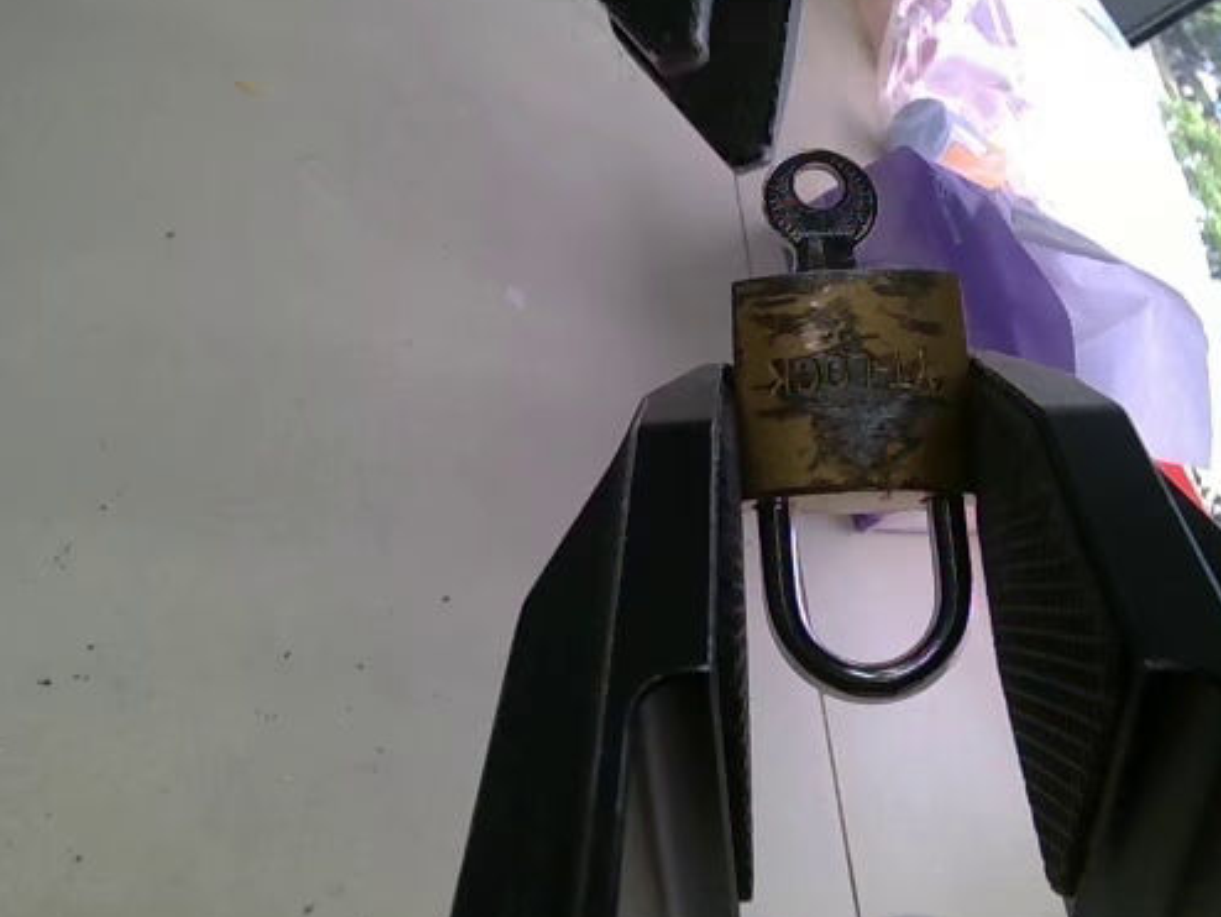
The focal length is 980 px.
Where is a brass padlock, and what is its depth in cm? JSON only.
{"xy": [853, 359], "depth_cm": 9.8}
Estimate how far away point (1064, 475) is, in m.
0.071
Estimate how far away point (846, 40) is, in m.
0.489
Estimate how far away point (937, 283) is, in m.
0.102
